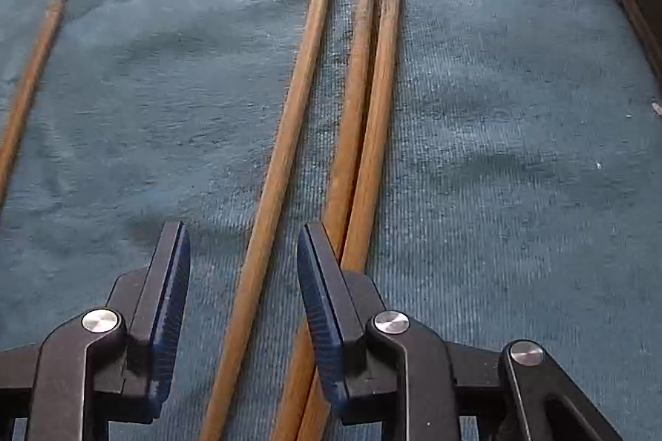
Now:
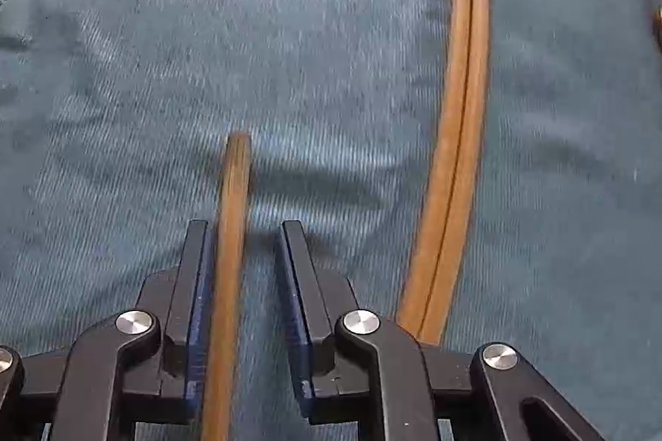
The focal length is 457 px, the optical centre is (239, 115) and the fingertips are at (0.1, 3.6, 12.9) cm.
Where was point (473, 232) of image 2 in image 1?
[378, 270]
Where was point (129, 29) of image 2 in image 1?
[82, 129]
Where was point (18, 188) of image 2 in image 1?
[4, 266]
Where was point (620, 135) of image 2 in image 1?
[575, 125]
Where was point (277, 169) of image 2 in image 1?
[196, 231]
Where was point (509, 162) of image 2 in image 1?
[427, 189]
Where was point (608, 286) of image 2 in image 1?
[574, 296]
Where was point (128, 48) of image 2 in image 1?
[82, 145]
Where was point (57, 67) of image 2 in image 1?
[31, 169]
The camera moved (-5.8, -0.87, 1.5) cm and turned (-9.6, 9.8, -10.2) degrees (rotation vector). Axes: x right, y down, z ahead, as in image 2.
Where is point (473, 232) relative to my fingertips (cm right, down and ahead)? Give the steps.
In image 1: (378, 270)
Lens distortion: too large to triangulate
Estimated depth: about 12.7 cm
Right of the camera: about 7.4 cm
Down from the camera: about 3.7 cm
From the fingertips = (right, down, depth) - fingertips = (7.4, 3.7, 12.7) - (0.1, 3.6, 12.9) = (7.3, 0.1, -0.2) cm
Between the fingers? no
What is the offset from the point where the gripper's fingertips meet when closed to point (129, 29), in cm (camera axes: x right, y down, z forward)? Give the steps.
In image 1: (82, 129)
Lens distortion: small
Without the rotation = (82, 129) rotated by (9.6, -9.8, 10.2) degrees = (-8, 12)
Shift in x = -8 - 129 = -137 px
Pixels from centre = -8 - 239 = -247 px
Depth = (focal length * move right - pixels from centre * move ahead) / shift = (457 * (-5.8) - (-247) * 1.5) / (-137) = (-2650.6 - (-370.5)) / (-137) = -2280.1 / (-137) = 16.6 cm
Right of the camera: about -4.2 cm
Down from the camera: about -3.2 cm
From the fingertips = (right, down, depth) - fingertips = (-4.2, -3.2, 16.6) - (0.1, 3.6, 12.9) = (-4.3, -6.8, 3.7) cm
Between the fingers? no
